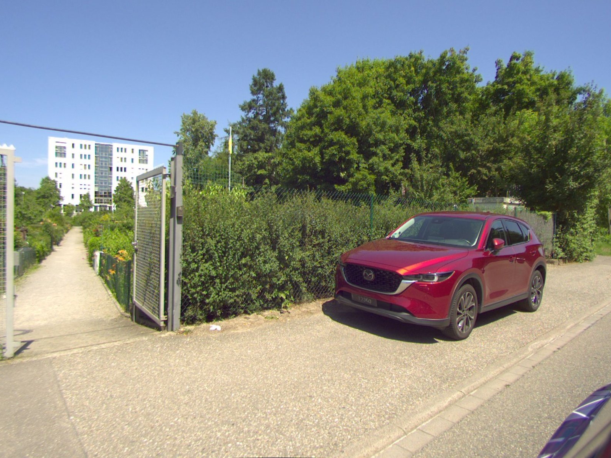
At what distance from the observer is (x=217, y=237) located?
502cm

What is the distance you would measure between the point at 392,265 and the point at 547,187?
13467mm

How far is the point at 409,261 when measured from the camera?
4.91 m

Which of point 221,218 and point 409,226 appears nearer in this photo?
point 221,218

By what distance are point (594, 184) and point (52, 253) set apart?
116 feet

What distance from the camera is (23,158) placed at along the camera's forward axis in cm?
363

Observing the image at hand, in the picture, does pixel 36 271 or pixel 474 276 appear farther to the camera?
pixel 36 271

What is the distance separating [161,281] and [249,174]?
4048cm

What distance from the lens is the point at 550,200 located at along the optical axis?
14882 mm

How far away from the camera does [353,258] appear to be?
5807mm

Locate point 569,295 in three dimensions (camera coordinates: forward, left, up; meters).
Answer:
(8.49, -5.60, -1.37)

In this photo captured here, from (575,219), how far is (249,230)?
14072 mm

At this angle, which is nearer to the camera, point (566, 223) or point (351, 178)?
point (566, 223)

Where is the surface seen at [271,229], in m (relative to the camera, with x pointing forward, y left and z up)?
(5.74, 0.52, 0.00)

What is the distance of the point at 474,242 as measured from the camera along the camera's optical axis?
5804mm

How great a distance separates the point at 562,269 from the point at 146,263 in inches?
510

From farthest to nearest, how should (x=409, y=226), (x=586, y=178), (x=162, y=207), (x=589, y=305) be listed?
(x=586, y=178) > (x=589, y=305) > (x=409, y=226) > (x=162, y=207)

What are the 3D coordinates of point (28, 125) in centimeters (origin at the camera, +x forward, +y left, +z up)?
(361, 279, 100)

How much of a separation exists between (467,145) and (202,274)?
76.6ft

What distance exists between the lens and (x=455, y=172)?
23.7 meters

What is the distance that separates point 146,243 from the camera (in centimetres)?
556

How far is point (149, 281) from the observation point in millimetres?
5340

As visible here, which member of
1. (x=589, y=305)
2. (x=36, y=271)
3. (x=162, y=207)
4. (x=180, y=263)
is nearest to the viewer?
(x=180, y=263)
